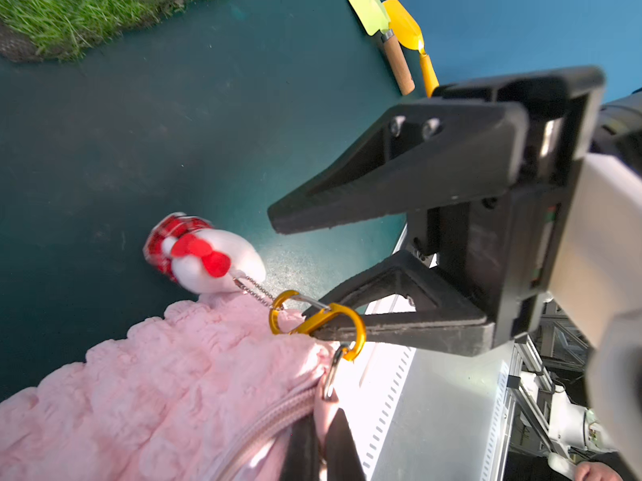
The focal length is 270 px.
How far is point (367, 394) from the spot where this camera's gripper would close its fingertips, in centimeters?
29.8

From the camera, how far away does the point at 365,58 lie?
39.7 centimetres

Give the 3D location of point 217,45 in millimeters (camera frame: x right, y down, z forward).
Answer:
(-98, -173, 268)

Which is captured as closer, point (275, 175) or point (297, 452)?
point (297, 452)

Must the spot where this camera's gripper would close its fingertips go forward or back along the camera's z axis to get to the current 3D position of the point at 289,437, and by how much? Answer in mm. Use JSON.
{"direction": "back", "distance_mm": 18}

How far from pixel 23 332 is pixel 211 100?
21.6cm

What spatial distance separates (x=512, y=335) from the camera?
11.9 centimetres

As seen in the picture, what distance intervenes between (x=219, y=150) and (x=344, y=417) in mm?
246

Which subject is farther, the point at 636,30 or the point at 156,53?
the point at 636,30

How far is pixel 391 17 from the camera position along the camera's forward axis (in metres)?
0.425

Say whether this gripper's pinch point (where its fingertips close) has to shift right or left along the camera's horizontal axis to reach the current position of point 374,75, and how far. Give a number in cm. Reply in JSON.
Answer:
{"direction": "right", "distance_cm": 7.7}

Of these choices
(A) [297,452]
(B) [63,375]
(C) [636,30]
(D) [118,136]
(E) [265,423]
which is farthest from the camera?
(C) [636,30]

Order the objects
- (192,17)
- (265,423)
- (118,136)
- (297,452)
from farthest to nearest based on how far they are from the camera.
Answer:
(192,17)
(118,136)
(265,423)
(297,452)

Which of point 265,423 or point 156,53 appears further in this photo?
point 156,53

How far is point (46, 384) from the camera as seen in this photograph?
0.169m

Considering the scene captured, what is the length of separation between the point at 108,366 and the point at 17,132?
0.153 meters

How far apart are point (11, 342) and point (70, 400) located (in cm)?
5.3

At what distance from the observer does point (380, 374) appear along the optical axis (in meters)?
0.367

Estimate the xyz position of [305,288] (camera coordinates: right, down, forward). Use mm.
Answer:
(-17, 53, 308)

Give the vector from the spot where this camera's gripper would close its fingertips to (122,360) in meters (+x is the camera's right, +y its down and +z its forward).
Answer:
(-0.132, 0.019, 0.084)

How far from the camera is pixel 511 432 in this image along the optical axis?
640 millimetres

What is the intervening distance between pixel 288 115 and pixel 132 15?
0.475 ft

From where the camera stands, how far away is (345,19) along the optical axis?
0.379 meters

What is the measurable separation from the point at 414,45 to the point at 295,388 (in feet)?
1.653

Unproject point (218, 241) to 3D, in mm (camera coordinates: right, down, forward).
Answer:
(-71, 1, 189)

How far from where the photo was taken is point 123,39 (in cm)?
22.2

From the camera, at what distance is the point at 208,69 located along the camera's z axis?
26.1 centimetres
